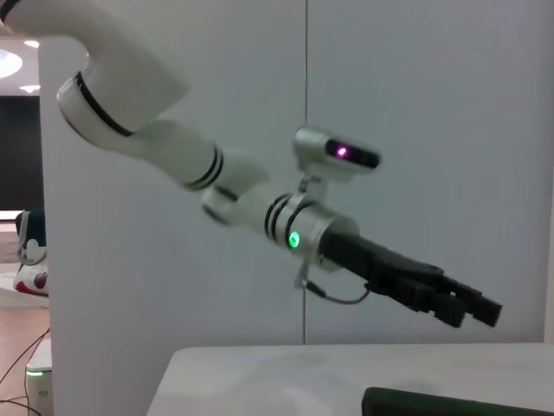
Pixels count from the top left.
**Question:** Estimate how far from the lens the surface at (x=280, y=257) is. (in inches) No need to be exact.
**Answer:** Approximately 30 inches.

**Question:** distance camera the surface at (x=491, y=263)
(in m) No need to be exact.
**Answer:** I'd say 0.79 metres.

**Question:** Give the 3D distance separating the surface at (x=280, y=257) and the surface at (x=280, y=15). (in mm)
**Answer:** That's roughly 336 millimetres.

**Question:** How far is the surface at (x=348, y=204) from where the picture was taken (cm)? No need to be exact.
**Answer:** The depth is 76 centimetres.

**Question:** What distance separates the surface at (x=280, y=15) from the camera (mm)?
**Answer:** That's 707 millimetres.

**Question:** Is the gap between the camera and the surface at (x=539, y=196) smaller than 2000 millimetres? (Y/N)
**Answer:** Y

